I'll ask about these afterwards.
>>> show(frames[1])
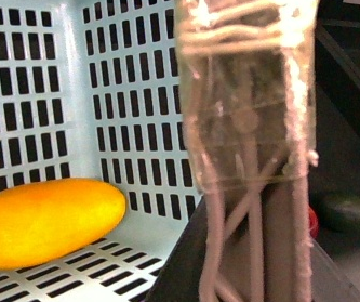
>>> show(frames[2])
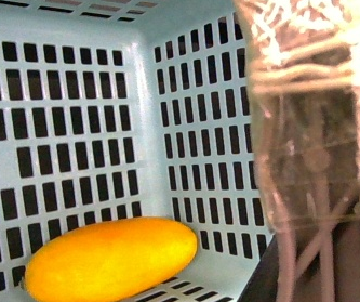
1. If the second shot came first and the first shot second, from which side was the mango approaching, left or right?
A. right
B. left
A
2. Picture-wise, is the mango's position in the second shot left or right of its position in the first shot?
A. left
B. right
B
